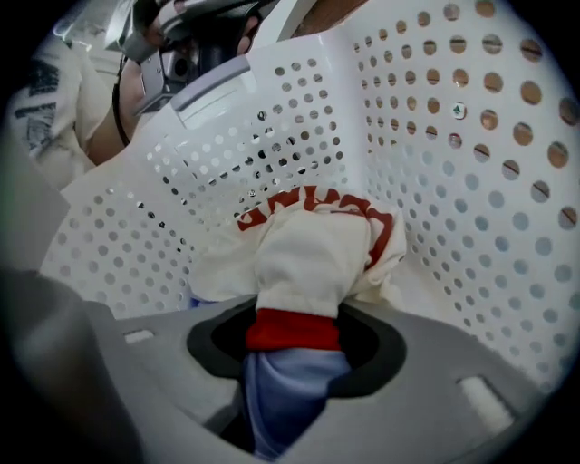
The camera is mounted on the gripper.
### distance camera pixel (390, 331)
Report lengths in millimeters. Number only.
49

